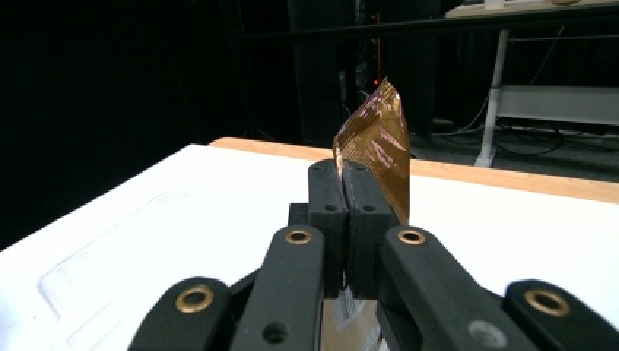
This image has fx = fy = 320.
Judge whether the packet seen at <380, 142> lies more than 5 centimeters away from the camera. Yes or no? yes
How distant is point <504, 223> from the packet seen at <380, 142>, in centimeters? around 26.8 centimeters
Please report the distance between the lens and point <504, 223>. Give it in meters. around 0.320 meters
